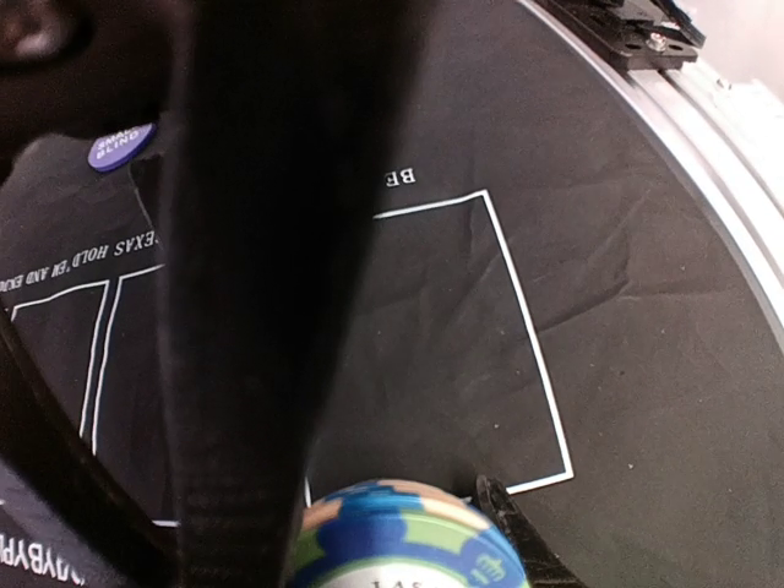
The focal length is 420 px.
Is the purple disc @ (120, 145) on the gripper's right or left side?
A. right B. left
B. left
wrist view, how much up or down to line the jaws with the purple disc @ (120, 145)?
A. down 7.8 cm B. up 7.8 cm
B. up 7.8 cm
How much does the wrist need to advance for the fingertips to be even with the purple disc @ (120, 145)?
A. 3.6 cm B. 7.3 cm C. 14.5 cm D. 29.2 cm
C. 14.5 cm
